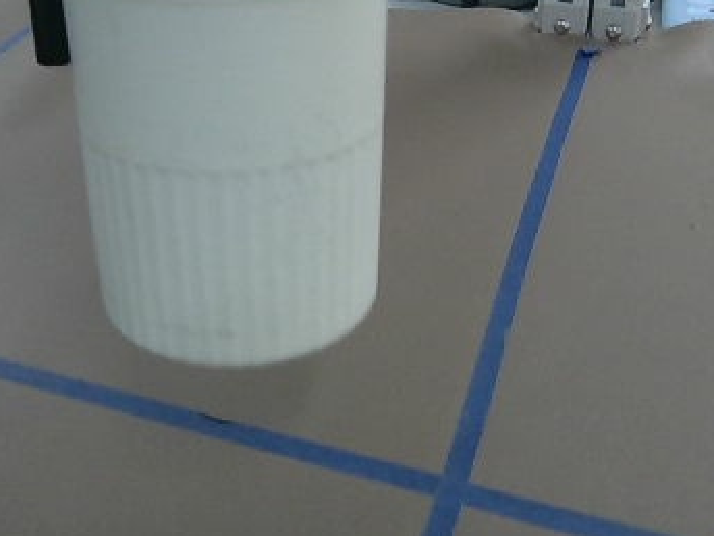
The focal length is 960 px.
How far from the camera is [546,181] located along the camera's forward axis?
1.666 feet

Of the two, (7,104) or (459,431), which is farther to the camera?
(7,104)

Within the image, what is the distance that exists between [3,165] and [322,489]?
0.301 meters

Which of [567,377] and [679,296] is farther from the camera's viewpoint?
[679,296]

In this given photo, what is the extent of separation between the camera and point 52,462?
36.8 cm

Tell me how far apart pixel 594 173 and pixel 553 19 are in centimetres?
15.7

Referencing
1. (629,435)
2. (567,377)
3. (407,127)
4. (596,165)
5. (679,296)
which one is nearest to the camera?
(629,435)

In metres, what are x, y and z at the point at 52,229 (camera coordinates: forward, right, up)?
(0.489, -0.158, 0.020)

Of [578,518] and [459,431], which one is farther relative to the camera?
[459,431]

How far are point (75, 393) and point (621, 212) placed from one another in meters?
0.274

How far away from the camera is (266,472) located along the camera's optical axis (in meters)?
0.363

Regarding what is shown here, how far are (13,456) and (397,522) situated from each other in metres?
0.150

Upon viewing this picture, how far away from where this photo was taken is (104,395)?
0.395 meters

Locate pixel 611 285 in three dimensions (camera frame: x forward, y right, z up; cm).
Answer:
(44.1, 11.3, -0.7)

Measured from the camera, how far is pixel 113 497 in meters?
0.354

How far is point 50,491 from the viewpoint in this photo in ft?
1.173

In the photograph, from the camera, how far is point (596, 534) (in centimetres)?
34.0

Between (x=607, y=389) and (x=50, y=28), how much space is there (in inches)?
9.91

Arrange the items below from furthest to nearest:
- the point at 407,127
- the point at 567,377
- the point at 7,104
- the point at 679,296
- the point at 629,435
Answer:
the point at 7,104 → the point at 407,127 → the point at 679,296 → the point at 567,377 → the point at 629,435

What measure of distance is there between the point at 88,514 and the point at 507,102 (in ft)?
1.139

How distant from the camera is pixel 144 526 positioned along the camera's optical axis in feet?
1.130

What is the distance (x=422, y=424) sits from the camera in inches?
14.93

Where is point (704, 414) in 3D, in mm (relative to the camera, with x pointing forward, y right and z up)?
(380, 131, -55)
